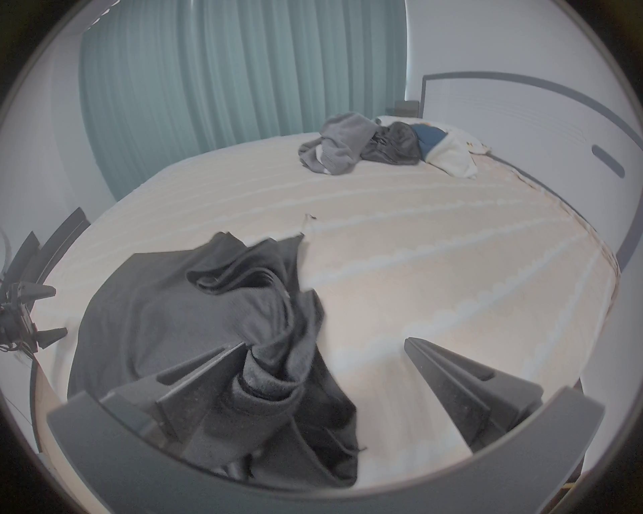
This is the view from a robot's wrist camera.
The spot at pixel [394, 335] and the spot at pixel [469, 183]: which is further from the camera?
The spot at pixel [469, 183].

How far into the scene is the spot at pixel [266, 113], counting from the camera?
111.1 centimetres.

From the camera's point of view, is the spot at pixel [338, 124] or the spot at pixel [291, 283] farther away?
The spot at pixel [338, 124].

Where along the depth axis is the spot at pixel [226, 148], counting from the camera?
94.5 centimetres.

